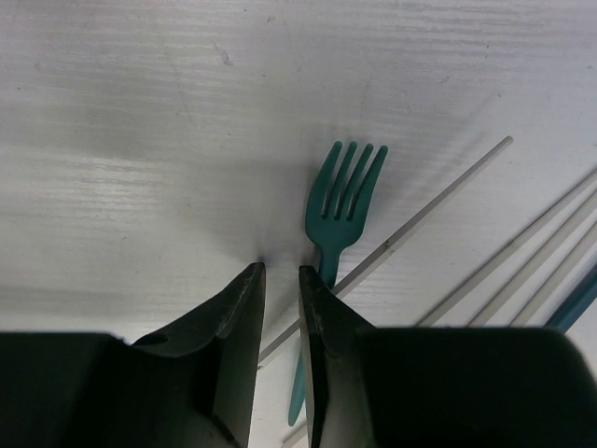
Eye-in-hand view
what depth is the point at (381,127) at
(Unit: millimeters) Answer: 120 mm.
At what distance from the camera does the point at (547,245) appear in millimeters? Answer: 149 mm.
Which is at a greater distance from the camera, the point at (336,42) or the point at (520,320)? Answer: The point at (520,320).
